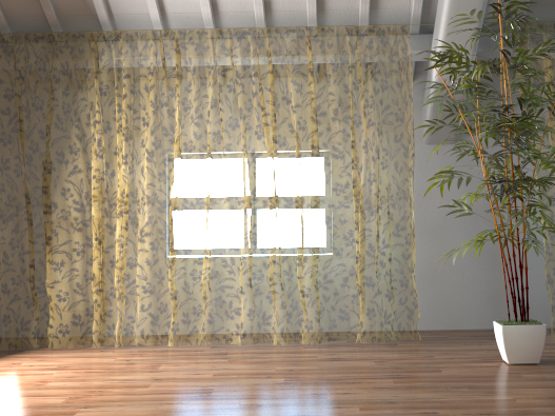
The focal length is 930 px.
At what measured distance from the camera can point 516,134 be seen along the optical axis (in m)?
6.26

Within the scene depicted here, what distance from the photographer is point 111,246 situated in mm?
16208

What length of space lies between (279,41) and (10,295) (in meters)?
6.69

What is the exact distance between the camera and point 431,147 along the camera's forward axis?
27.4ft

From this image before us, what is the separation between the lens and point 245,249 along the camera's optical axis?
1502cm

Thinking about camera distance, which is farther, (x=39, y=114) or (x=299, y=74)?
(x=39, y=114)

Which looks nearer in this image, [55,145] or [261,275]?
[261,275]

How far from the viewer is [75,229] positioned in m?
16.5

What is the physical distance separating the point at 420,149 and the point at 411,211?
509cm

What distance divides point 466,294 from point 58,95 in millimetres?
10575

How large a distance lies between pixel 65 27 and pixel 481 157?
3650 mm

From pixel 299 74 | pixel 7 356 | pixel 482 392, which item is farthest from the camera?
pixel 299 74

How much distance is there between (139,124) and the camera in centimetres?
1629

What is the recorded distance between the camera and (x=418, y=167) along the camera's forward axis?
8.35 m

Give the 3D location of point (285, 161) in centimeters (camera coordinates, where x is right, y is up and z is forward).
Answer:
(14, 75, 1499)

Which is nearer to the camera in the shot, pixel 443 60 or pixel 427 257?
pixel 443 60

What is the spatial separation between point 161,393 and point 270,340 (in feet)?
29.7

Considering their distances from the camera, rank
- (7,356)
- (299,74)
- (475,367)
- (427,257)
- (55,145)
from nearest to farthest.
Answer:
(475,367) < (7,356) < (427,257) < (299,74) < (55,145)

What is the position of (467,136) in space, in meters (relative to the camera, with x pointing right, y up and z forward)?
(1.71, 0.64, 8.33)

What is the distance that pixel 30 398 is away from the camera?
5462mm

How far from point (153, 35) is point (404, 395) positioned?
463 inches

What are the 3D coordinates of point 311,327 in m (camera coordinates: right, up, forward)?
(0.51, -1.78, 14.20)

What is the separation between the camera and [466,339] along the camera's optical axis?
7608mm
